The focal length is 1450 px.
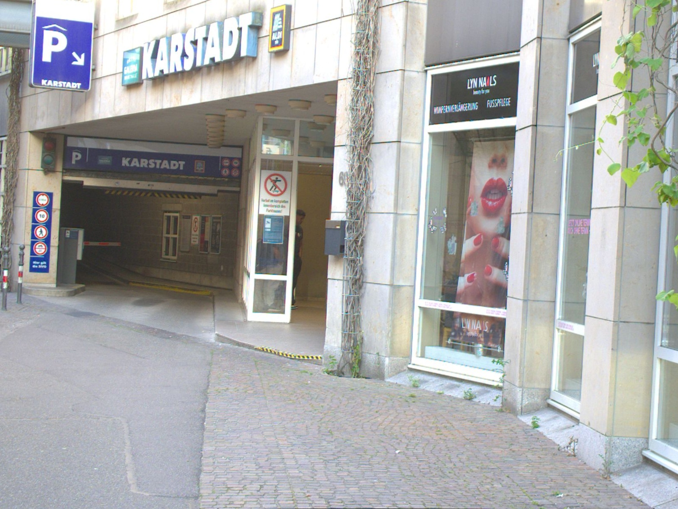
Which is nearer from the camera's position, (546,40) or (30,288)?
(546,40)

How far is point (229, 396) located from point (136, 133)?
50.7 ft

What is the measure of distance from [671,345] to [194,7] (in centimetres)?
1330

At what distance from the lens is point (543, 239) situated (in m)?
12.4

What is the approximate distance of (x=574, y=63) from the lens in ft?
40.4

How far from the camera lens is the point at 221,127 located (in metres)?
24.2

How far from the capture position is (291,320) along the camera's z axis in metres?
22.0

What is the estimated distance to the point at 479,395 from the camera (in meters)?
13.9

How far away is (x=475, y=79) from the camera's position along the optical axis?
1458 cm

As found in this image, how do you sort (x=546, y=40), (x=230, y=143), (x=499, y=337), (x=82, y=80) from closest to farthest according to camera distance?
(x=546, y=40) → (x=499, y=337) → (x=82, y=80) → (x=230, y=143)

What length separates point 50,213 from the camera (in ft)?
95.7

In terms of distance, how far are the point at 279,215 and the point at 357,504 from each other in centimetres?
1397

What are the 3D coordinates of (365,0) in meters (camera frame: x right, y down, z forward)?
(0.28, -2.76, 15.89)

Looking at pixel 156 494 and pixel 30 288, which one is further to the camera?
pixel 30 288

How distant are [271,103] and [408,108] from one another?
4937mm

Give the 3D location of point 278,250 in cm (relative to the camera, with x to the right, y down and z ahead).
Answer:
(-106, -8, 2532)

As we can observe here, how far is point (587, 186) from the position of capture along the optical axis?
12.4 meters

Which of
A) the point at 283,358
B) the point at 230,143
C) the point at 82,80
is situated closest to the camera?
the point at 283,358

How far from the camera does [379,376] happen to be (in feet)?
50.7

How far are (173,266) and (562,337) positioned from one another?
25014mm

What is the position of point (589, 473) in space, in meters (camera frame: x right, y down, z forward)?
(1.67, 1.45, 9.66)

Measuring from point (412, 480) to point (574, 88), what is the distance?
454 centimetres
